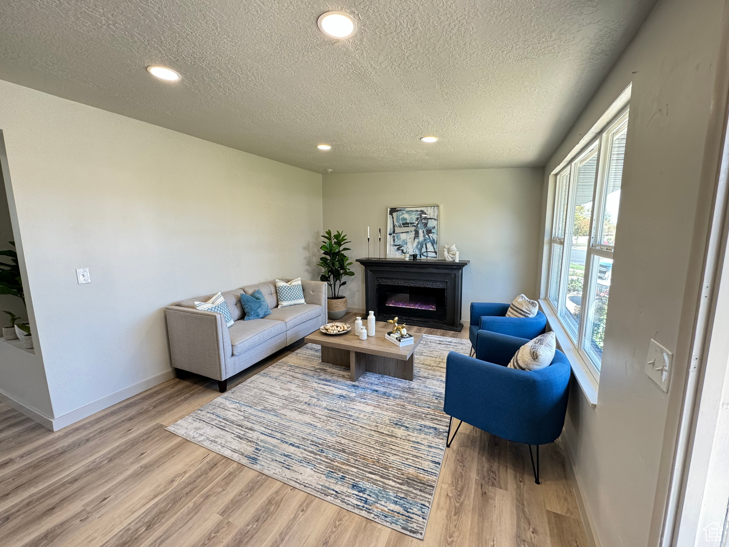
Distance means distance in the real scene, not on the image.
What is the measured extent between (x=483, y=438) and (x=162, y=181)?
3589 mm

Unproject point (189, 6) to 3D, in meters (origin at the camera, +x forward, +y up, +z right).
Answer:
(1.25, 1.12, -0.74)

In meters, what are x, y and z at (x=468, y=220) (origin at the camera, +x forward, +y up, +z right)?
(4.59, 0.82, 1.61)

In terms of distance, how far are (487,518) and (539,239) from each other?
146 inches

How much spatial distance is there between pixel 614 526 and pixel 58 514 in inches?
105

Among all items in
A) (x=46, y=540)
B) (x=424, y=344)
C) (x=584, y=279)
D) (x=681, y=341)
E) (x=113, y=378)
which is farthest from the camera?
(x=424, y=344)

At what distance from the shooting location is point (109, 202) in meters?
2.49

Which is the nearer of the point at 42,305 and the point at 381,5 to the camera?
the point at 381,5

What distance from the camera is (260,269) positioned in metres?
4.14

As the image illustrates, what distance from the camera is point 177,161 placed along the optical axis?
118 inches

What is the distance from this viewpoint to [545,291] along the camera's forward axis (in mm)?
3895

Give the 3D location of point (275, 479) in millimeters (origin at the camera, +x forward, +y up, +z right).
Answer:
(1796, -1248, -537)

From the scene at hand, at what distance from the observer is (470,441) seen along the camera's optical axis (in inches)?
83.7

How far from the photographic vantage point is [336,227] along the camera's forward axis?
17.8 ft

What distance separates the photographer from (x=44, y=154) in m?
2.12

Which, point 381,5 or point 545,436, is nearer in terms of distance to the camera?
point 381,5

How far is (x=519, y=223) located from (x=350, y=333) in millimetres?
3034

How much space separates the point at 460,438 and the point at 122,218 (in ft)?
10.8

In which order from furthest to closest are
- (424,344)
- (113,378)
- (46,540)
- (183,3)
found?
(424,344) → (113,378) → (46,540) → (183,3)

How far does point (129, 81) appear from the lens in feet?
6.28

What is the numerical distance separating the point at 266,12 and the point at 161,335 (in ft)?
9.41

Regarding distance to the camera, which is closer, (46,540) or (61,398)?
(46,540)

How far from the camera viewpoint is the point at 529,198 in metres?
4.27
